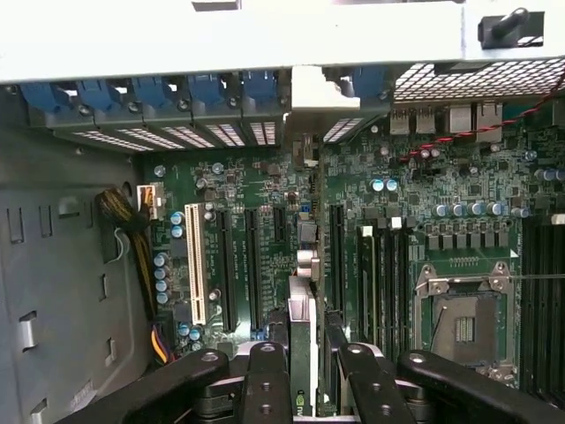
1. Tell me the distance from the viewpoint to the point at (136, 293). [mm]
about 241 mm
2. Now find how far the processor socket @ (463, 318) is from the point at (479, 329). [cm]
about 1.5 cm
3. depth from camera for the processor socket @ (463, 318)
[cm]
about 26.0 cm
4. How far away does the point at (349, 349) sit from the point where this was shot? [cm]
about 10.8 cm
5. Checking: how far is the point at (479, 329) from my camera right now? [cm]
about 25.9 cm
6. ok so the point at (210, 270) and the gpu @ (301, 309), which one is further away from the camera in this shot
the point at (210, 270)
